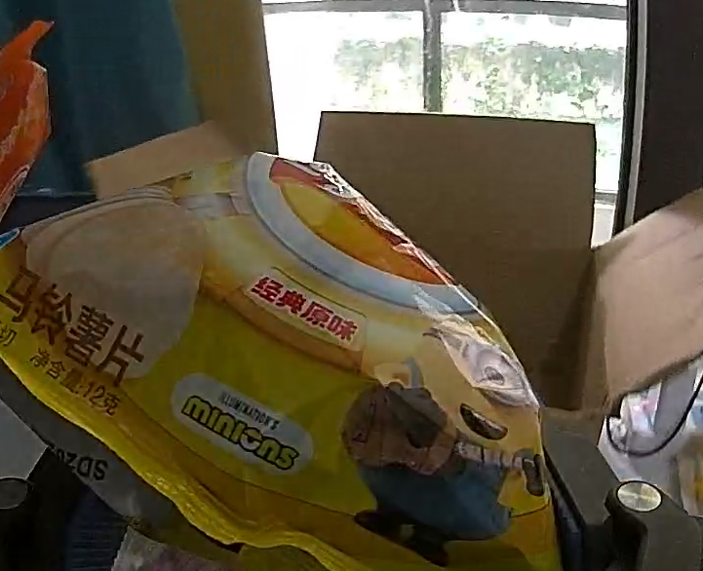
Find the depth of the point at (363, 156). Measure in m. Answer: 0.553
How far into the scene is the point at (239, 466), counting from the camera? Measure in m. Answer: 0.071
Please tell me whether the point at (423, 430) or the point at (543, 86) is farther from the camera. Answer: point at (543, 86)
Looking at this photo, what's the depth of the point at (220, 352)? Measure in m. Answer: 0.074
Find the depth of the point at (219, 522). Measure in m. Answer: 0.069
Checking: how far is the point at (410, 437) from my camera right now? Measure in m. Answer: 0.072
